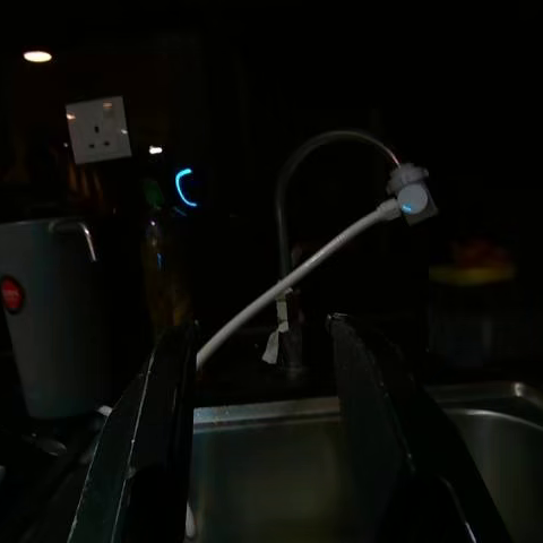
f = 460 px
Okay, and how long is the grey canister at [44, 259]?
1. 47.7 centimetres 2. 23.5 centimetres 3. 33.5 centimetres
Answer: 2. 23.5 centimetres
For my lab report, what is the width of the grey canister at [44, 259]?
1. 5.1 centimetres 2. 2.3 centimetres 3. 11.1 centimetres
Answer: 3. 11.1 centimetres
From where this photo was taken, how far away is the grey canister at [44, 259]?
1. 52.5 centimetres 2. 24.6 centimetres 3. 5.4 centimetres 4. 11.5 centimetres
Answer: 1. 52.5 centimetres
